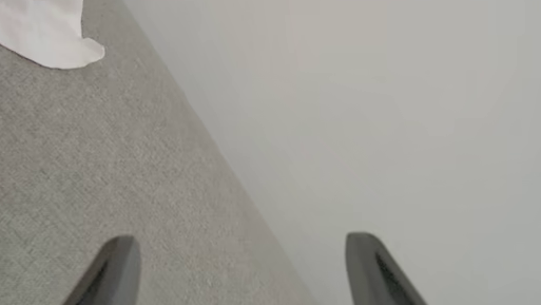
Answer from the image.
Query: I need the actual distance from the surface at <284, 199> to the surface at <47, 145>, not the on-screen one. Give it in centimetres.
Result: 46.8 centimetres
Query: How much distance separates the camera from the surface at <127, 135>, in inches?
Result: 11.5 inches
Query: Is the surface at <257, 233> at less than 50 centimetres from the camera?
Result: yes
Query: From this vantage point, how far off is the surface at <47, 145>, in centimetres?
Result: 22.8 centimetres
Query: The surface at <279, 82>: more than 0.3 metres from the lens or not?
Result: yes
